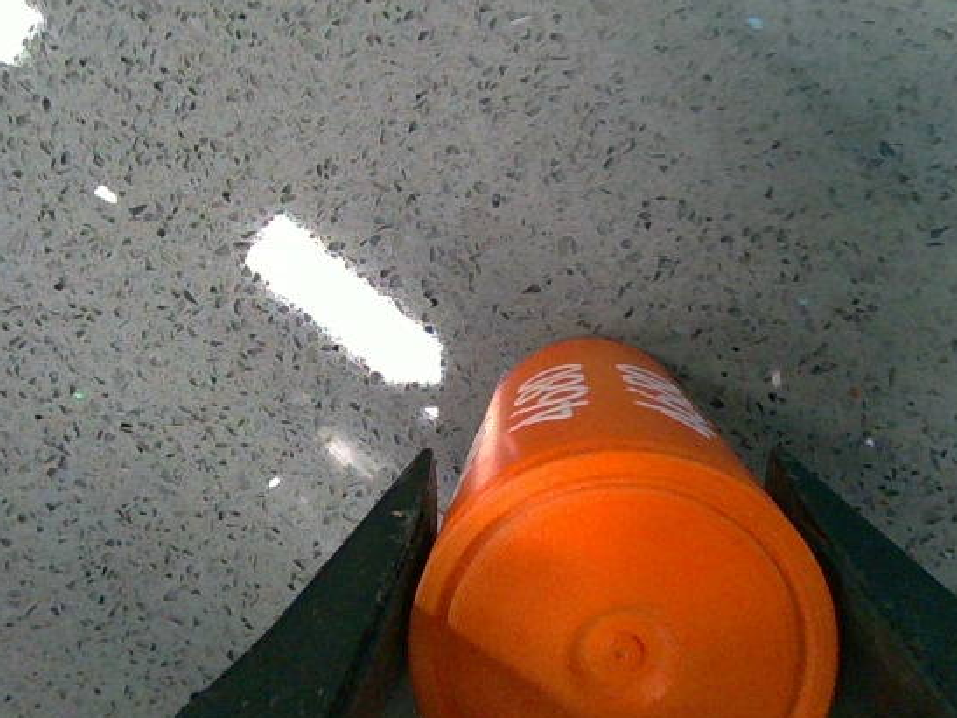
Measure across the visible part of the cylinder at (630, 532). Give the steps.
Real size ≈ 3.6 cm
Opposite edges: (441, 532), (795, 532)
Size in the image = 795 − 441 = 354 px
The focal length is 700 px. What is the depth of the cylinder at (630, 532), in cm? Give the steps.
Distance = focal length × real size ÷ size in the image = 700 × 3.6 ÷ 354 = 7.1 cm
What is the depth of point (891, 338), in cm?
14.7
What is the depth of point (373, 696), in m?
0.07
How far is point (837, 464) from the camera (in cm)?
15.0
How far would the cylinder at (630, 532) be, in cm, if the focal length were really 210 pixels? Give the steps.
Distance = focal length × real size ÷ size in the image = 210 × 3.6 ÷ 354 = 2.1 cm
